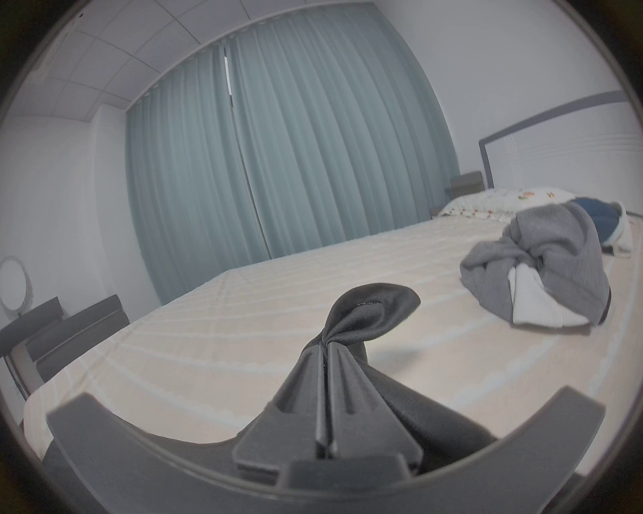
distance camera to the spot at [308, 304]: 347 mm
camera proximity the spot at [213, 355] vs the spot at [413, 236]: The spot at [213, 355]
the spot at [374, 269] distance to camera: 443 mm
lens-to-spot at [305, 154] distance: 1189 mm
